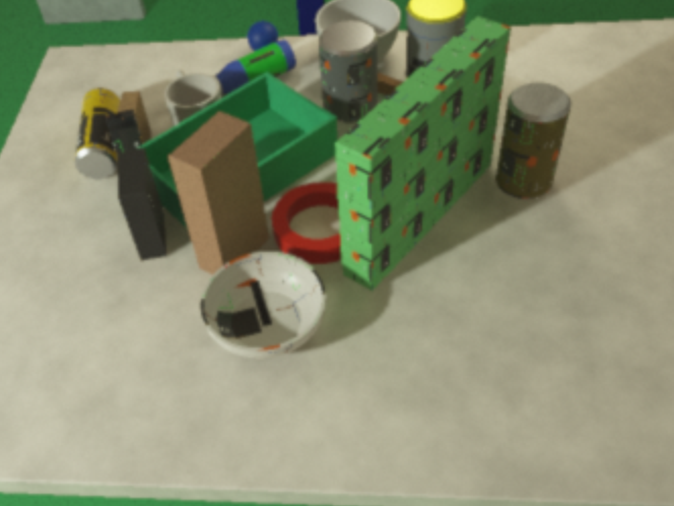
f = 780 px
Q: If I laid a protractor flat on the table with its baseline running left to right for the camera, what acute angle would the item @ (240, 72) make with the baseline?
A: around 33 degrees
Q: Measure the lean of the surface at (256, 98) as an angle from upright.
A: around 0 degrees
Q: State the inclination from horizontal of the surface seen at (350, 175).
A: around 90 degrees
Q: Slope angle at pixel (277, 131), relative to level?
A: around 0 degrees
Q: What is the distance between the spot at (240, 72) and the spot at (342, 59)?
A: around 7 inches
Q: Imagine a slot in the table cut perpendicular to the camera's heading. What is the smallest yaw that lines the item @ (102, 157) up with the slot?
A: around 83 degrees
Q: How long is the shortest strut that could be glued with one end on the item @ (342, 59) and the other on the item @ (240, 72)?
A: around 3 inches
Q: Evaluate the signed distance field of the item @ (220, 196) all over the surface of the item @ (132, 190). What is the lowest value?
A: around 2 inches
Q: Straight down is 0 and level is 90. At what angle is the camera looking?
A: around 42 degrees
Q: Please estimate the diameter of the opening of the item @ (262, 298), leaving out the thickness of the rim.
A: around 5 inches
